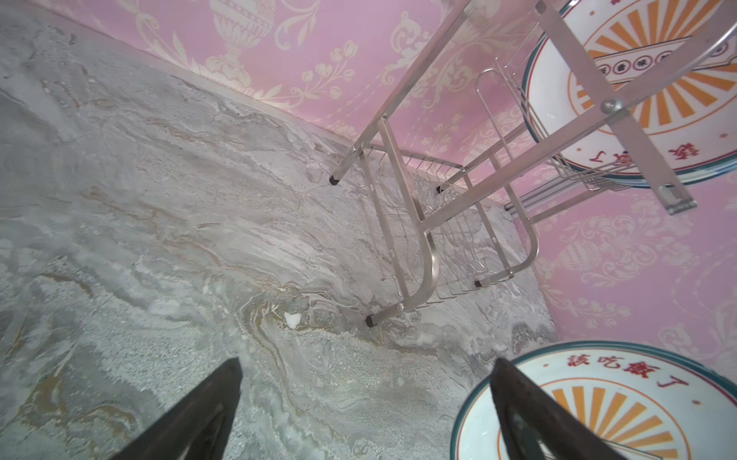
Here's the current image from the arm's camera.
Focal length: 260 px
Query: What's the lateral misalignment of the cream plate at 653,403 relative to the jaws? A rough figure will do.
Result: 8 inches to the right
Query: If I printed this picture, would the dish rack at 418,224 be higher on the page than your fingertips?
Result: yes
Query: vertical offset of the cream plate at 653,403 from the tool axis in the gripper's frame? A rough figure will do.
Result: 4 inches down
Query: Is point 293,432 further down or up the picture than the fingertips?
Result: down
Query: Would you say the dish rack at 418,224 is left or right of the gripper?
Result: right
